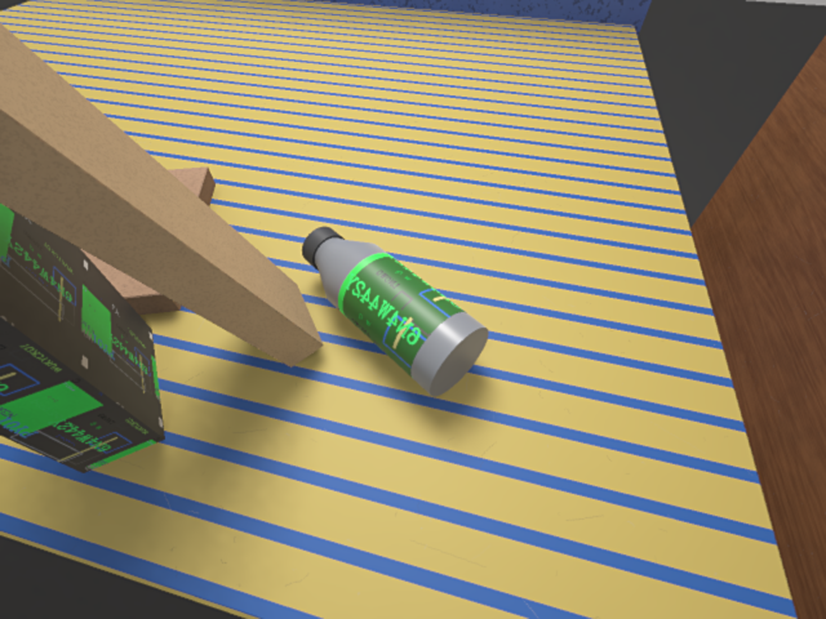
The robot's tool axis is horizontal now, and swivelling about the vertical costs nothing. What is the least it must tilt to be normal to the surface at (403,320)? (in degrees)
58°
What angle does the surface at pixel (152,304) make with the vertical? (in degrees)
0°
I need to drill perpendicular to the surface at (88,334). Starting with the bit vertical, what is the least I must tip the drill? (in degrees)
90°
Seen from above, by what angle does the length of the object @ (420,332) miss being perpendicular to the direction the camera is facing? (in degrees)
46°
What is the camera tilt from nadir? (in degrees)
38°
